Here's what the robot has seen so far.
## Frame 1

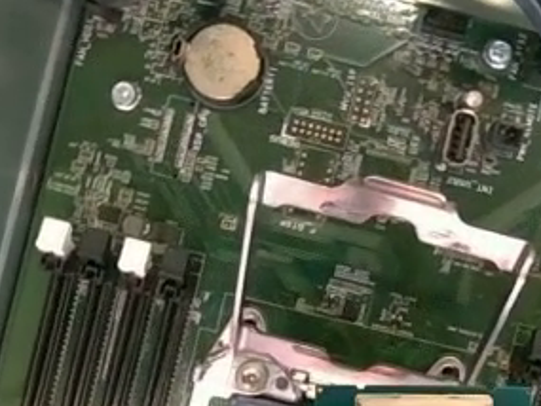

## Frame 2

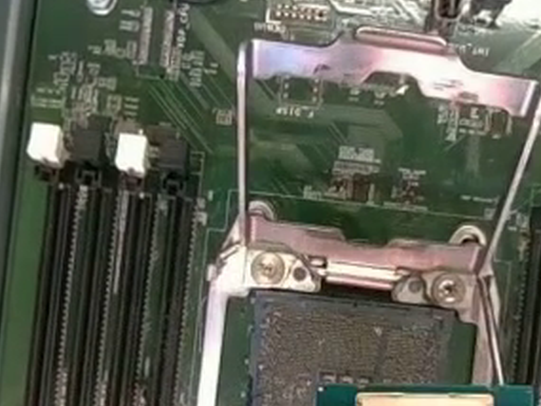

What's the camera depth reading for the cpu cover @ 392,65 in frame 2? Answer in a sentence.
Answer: It's roughly 198 mm from the lens.
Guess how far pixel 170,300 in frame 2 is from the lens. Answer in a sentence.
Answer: That's 199 mm.
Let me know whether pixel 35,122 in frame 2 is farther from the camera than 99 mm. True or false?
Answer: true
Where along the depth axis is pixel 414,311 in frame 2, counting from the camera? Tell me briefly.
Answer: 189 mm or so.
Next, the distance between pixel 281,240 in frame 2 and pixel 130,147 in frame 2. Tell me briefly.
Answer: 43 mm or so.
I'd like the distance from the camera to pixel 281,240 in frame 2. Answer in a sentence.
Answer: It's about 193 mm away.
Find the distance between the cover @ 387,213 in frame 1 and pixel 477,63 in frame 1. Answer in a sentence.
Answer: I get 48 mm.
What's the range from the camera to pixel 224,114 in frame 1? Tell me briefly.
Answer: About 208 mm from the camera.
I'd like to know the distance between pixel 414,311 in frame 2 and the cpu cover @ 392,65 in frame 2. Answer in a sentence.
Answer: They're about 65 mm apart.
